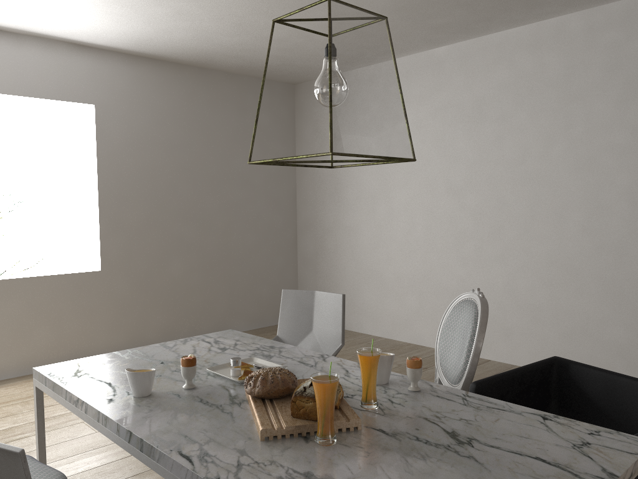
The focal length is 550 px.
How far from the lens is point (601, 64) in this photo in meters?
3.44

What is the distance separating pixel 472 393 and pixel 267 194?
3.89 meters

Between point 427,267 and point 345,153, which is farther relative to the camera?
point 427,267

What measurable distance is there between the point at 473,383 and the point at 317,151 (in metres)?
3.77

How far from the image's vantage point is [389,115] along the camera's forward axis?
4.44 feet

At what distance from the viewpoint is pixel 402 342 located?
15.4 ft

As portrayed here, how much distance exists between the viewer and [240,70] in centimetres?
491

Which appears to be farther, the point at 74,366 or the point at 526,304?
the point at 526,304

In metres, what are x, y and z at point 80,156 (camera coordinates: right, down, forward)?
(-1.95, -0.67, 4.52)

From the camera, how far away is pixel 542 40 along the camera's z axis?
3704mm

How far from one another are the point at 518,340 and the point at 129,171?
3216mm

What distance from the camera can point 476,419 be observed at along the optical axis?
1.47 m

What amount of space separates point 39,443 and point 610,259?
3.25 m

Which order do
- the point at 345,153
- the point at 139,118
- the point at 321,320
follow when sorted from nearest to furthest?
the point at 345,153
the point at 321,320
the point at 139,118

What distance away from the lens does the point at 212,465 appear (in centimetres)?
123

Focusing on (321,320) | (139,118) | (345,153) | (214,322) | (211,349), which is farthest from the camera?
(214,322)

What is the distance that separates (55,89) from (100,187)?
29.9 inches

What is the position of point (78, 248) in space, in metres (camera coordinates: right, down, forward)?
(-1.97, 0.07, 4.53)

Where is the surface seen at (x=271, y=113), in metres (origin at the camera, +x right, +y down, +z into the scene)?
(-0.46, -1.22, 5.34)

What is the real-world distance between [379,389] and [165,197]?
3.33m

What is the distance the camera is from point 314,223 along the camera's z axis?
5.42 metres

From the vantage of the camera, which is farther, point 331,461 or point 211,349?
point 211,349

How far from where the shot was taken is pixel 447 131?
428 centimetres
